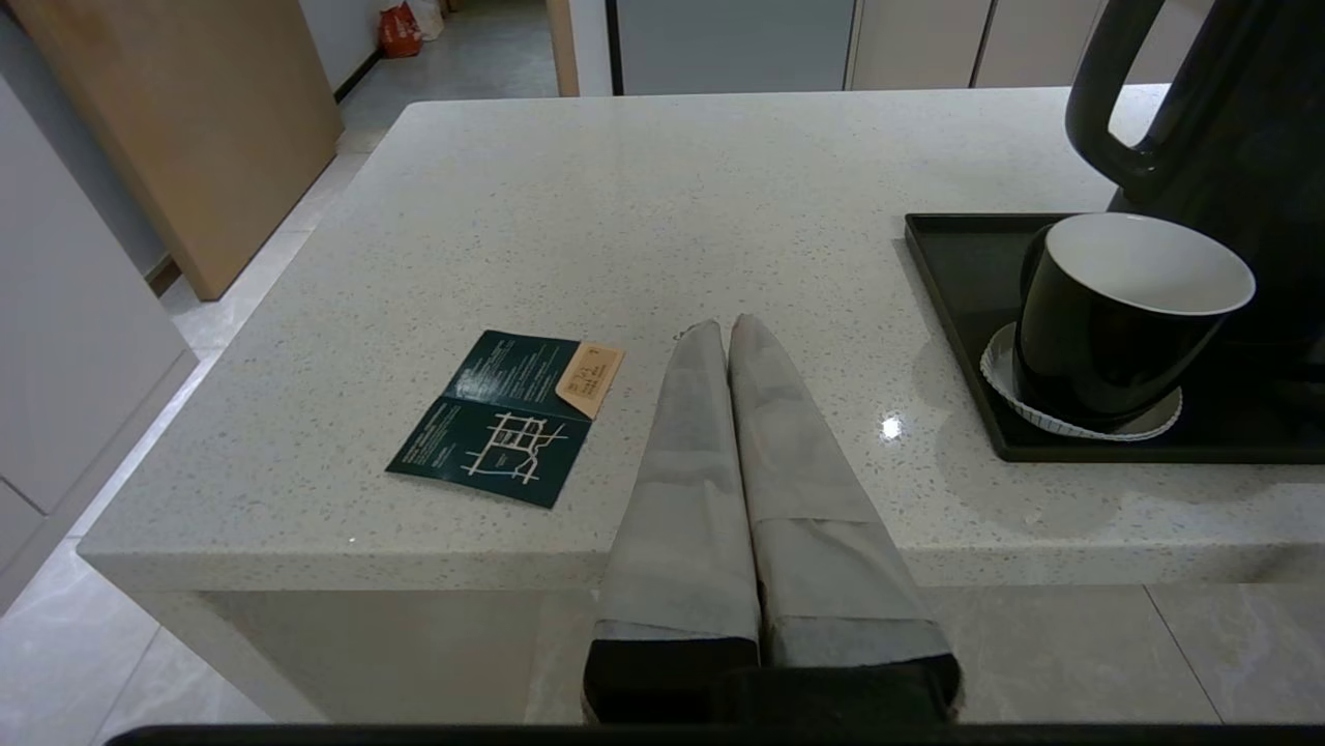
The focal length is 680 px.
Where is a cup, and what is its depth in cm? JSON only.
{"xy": [1134, 283], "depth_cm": 34.1}
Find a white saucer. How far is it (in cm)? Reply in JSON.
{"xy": [1152, 423], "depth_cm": 35.8}
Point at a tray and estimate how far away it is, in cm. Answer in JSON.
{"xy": [1254, 418], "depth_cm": 36.9}
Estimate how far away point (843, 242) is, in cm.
52.7
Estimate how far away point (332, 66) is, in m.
2.626
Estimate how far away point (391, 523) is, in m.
0.340
